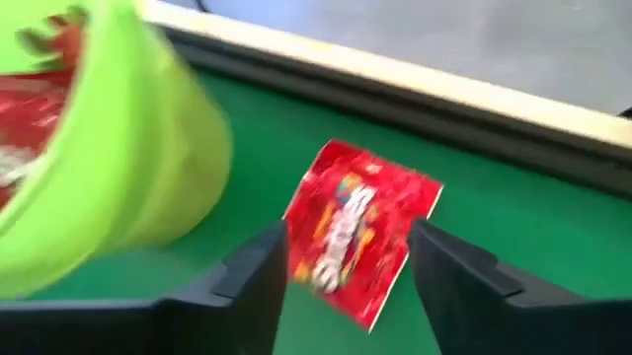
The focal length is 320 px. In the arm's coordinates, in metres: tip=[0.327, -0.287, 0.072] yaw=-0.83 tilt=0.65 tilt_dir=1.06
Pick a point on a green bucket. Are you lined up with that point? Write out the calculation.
Green bucket: pixel (110, 168)
Going straight down, the gripper lands at: (370, 243)
Gap right in the picture ≈ -0.072 m
Gap up in the picture ≈ 0.019 m
Picture right, in the arm's axes = (cos(yaw), sin(yaw)) = (cos(-0.83), sin(-0.83)) = (0.675, -0.738)
Picture up, in the arm's axes = (-sin(yaw), cos(yaw)) = (0.738, 0.675)
Move = gap right * picture right + gap up * picture up = -0.072 * (0.675, -0.738) + 0.019 * (0.738, 0.675) = (-0.035, 0.066) m
Target = tip + move = (0.327, -0.287) + (-0.035, 0.066) = (0.292, -0.221) m
Distance to move = sqrt((-0.035)^2 + 0.066^2) = 0.075 m
Lined up (within 0.02 m)? 0.075 >= 0.02, so no
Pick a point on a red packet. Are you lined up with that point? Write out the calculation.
Red packet: pixel (360, 229)
Going straight down, the gripper lands at: (370, 243)
Gap right in the picture ≈ -0.005 m
Gap up in the picture ≈ 0.007 m
Picture right, in the arm's axes = (cos(yaw), sin(yaw)) = (cos(-0.83), sin(-0.83)) = (0.675, -0.738)
Picture up, in the arm's axes = (-sin(yaw), cos(yaw)) = (0.738, 0.675)
Move = gap right * picture right + gap up * picture up = -0.005 * (0.675, -0.738) + 0.007 * (0.738, 0.675) = (0.002, 0.008) m
Target = tip + move = (0.327, -0.287) + (0.002, 0.008) = (0.329, -0.279) m
Distance to move = sqrt(0.002^2 + 0.008^2) = 0.008 m
Lined up (within 0.02 m)? 0.008 < 0.02, so yes
